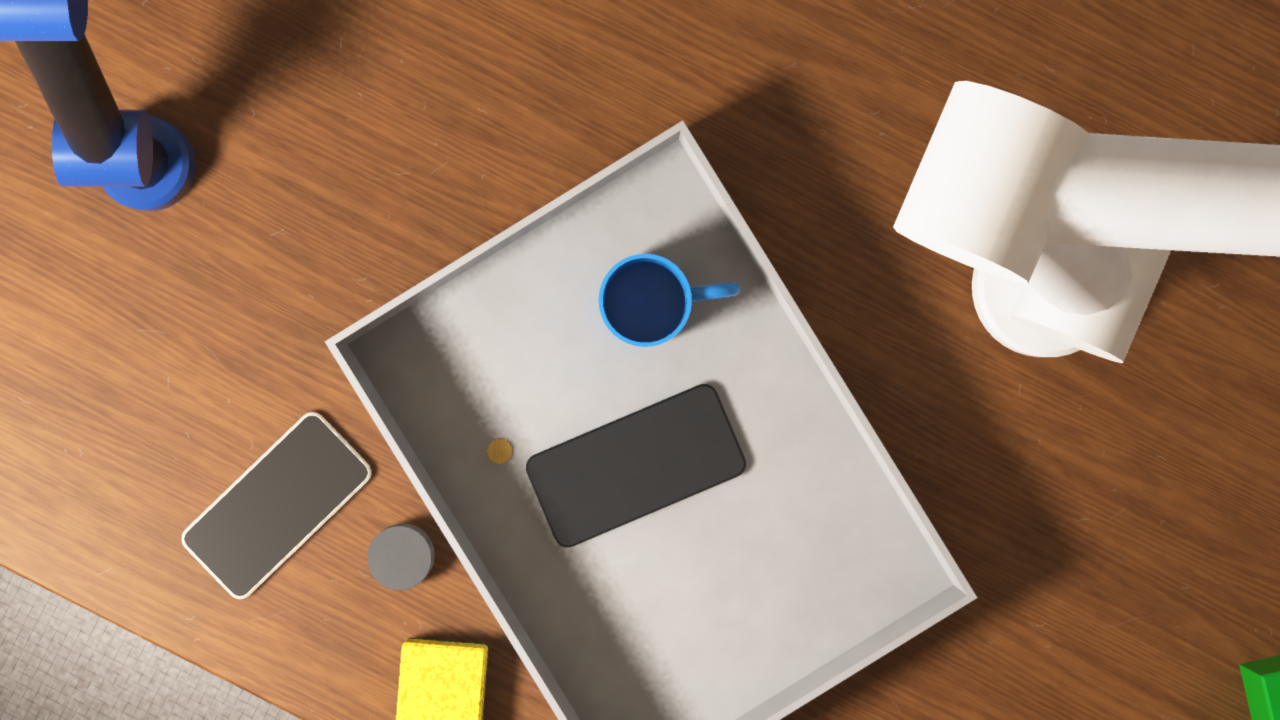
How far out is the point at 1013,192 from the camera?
1.223m

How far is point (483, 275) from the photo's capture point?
1712 millimetres

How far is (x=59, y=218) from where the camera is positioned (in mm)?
1715

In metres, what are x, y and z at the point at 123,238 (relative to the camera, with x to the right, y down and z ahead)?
(-0.385, -0.091, 1.715)

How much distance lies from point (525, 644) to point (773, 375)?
0.887ft

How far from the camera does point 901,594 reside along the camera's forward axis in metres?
1.714

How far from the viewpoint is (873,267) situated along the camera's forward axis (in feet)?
5.627

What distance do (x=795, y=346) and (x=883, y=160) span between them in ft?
0.503

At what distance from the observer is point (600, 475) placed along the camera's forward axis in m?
1.705

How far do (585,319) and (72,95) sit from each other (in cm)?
43.3

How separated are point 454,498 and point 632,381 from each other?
0.159 meters

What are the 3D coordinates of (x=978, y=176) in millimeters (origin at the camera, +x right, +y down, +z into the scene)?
(180, -98, 1225)

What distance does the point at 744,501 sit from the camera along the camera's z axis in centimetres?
171.3

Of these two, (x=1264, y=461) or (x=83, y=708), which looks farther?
(x=83, y=708)

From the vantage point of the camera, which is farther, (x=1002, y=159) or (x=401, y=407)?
(x=401, y=407)

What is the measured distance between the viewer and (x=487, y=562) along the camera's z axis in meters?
1.714

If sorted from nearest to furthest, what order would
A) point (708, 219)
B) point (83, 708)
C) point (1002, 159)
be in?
point (1002, 159) < point (708, 219) < point (83, 708)
